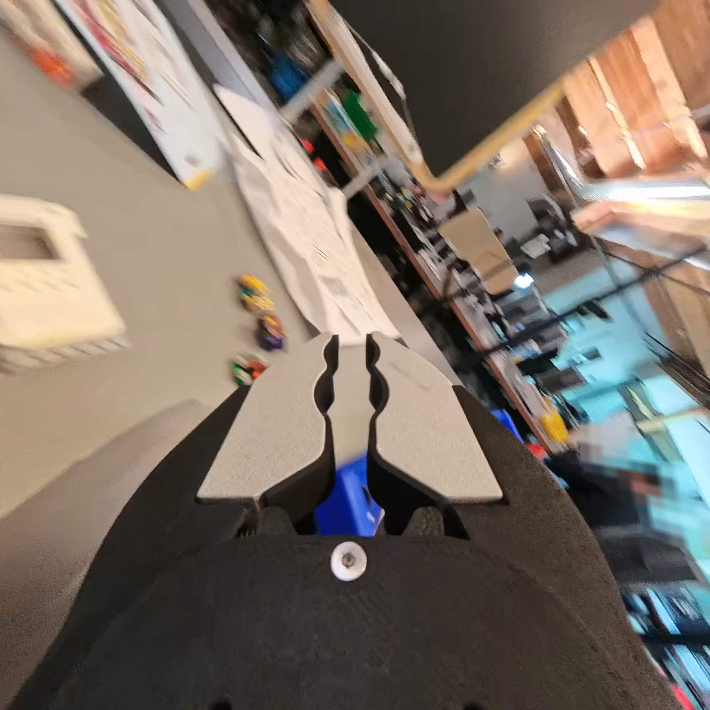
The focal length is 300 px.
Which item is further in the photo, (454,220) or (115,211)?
(454,220)

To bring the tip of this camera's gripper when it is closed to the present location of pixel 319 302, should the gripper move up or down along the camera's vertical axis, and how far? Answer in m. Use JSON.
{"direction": "up", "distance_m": 0.047}

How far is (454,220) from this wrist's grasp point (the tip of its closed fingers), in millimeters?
1712

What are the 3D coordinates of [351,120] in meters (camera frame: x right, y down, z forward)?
(-0.018, -1.379, 1.750)

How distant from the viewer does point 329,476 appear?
0.08 meters

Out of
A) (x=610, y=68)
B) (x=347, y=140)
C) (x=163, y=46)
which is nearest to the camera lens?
(x=163, y=46)

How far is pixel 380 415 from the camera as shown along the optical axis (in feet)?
0.28

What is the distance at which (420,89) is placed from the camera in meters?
0.43

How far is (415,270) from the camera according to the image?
1728 mm

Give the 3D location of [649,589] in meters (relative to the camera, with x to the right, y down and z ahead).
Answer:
(1.170, 0.931, 1.183)

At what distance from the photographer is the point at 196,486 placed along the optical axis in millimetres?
65

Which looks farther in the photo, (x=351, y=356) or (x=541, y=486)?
(x=351, y=356)

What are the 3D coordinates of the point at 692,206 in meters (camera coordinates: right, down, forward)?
(3.493, -1.541, 3.084)

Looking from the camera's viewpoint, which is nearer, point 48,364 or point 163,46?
point 48,364

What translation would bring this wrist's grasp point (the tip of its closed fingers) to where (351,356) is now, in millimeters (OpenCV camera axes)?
(-4, 10, 213)

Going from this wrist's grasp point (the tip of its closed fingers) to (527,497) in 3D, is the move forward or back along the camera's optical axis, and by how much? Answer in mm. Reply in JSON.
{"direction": "back", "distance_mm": 81}

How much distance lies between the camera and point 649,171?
4118mm

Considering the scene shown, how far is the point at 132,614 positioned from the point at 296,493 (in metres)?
0.03

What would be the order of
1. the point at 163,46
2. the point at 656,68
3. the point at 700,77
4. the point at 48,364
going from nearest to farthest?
the point at 48,364
the point at 163,46
the point at 700,77
the point at 656,68

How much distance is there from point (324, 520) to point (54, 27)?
26.7 cm

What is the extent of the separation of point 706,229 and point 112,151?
196.69 inches

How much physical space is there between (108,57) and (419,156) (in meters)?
0.37

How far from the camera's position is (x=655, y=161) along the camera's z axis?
13.235 ft

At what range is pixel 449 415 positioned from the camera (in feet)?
0.28

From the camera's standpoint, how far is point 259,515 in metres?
0.06

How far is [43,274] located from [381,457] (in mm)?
196

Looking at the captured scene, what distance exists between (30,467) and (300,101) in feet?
1.86
